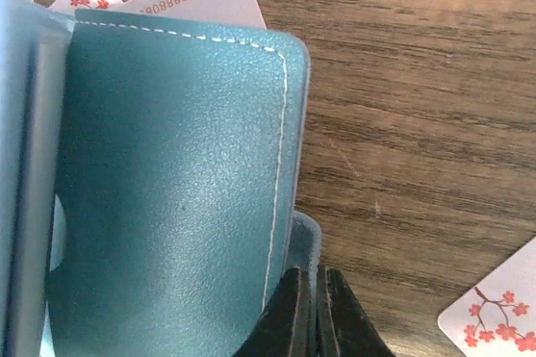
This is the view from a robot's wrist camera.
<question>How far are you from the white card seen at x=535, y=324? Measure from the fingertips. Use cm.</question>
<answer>6.1 centimeters</answer>
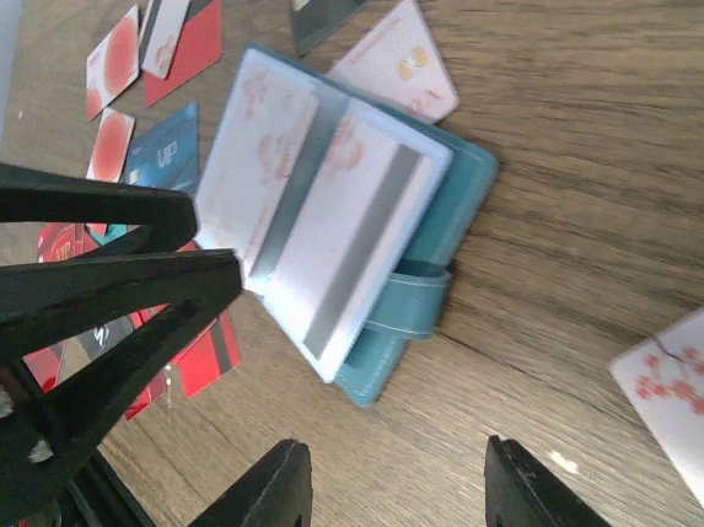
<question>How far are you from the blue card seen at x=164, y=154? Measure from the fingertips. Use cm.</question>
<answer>27.3 centimeters</answer>
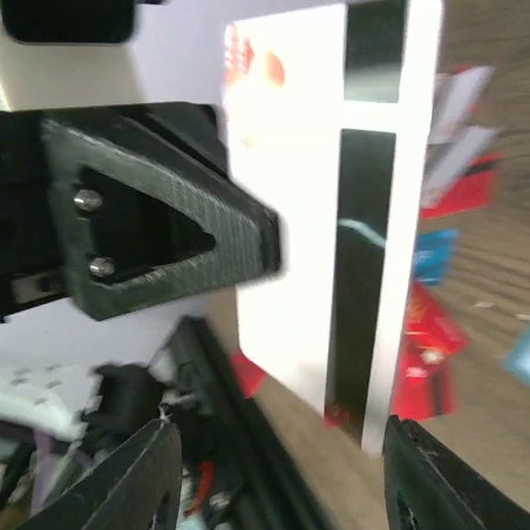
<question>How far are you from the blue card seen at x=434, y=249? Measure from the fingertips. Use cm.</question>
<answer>32.9 centimeters</answer>
